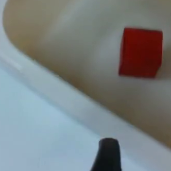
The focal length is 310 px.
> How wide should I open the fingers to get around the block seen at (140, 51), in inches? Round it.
2
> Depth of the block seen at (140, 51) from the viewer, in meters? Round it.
0.39
